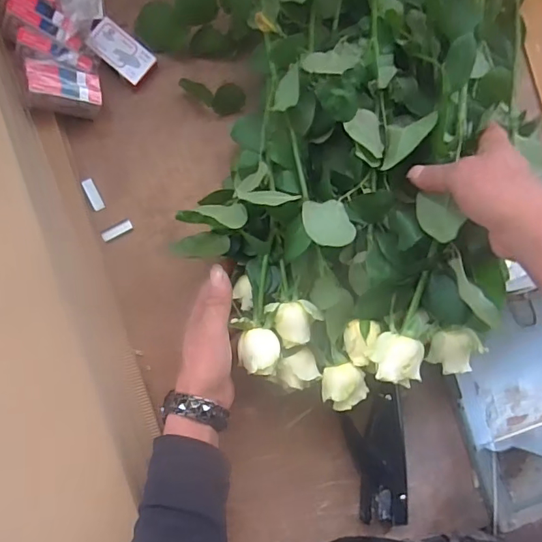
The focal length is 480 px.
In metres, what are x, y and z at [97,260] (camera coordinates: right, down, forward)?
(-0.188, -0.009, 0.510)

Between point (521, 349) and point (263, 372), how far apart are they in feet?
0.999

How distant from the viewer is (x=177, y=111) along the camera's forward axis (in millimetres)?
556

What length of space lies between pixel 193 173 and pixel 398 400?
0.339 metres

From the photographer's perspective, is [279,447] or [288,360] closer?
[288,360]

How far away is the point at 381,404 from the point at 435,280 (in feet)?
0.493

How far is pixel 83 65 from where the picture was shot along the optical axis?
1.665 feet

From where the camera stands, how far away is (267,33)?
0.509 meters

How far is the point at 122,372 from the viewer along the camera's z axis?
0.490 metres

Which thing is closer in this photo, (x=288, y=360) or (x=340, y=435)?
(x=288, y=360)

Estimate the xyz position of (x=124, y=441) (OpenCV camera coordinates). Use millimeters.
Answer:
(-146, 170, 452)

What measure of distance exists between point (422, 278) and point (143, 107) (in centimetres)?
35.1

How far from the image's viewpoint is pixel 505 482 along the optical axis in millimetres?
541

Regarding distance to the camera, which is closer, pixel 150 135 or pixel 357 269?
pixel 357 269

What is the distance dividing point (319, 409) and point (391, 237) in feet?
0.681

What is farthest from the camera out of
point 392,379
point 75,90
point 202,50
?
point 202,50

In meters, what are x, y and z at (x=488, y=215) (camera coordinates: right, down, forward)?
(0.164, -0.039, 0.388)

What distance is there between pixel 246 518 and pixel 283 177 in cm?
37.3

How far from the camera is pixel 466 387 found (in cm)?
53.0

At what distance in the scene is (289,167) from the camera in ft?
1.615

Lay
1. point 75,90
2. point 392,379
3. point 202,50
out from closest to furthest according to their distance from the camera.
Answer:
point 392,379 < point 75,90 < point 202,50

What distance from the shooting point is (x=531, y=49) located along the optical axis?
60.6 cm

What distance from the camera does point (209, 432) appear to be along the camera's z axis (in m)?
0.405
